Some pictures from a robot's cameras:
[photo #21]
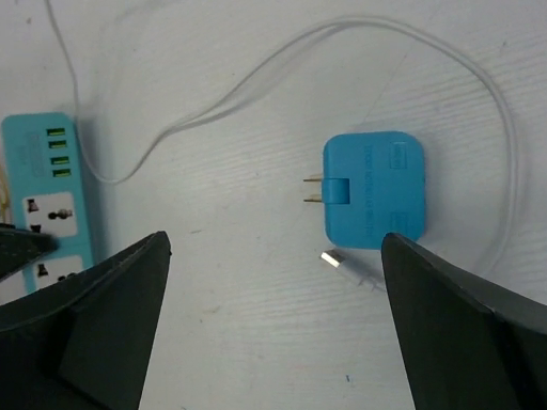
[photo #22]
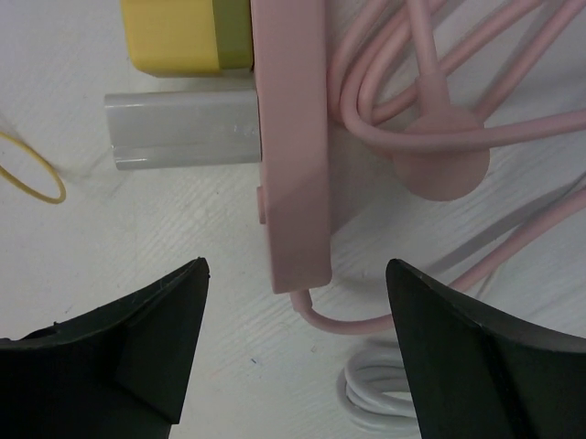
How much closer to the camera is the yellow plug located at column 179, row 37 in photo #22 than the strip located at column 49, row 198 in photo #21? 190 millimeters
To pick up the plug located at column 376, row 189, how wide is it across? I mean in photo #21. 56 millimeters
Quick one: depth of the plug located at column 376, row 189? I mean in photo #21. 226 millimeters
